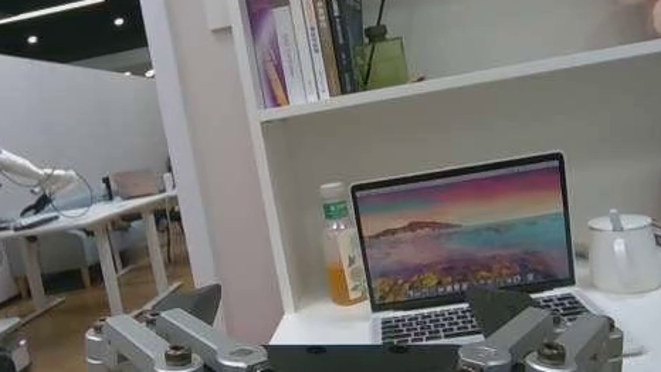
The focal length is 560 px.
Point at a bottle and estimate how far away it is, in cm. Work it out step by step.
Location: (341, 246)
Edges: (335, 184), (348, 304)
Span in the image = √((348 − 335)² + (304 − 184)²) = 121 px
Real span ≈ 20.1 cm
Distance from the camera = focal length × real span / span in the image = 560 × 20.1 / 121 = 93.0 cm
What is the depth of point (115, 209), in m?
3.685
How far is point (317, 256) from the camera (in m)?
1.172
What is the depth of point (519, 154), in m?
1.097
